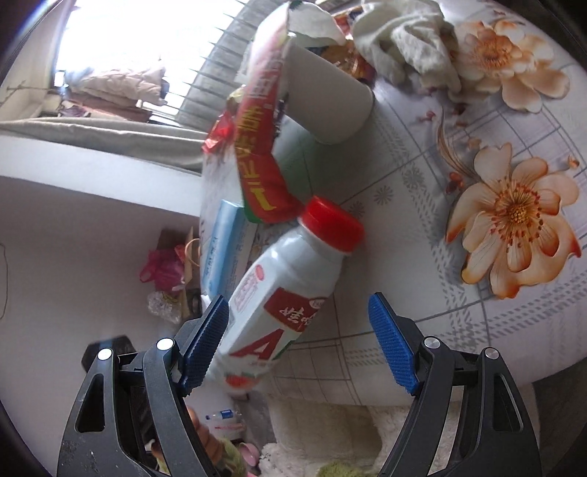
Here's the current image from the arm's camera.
### Give the depth of point x=410, y=119 relative to the camera. Answer in meters. No need to be exact. Number only.
0.13

### Give the depth of point x=201, y=88 relative to the camera. Answer in meters. No need to be exact. Number only.
1.76

### Give the depth of point x=423, y=269 relative to the camera. Answer in meters. No need to be exact. Number only.
0.11

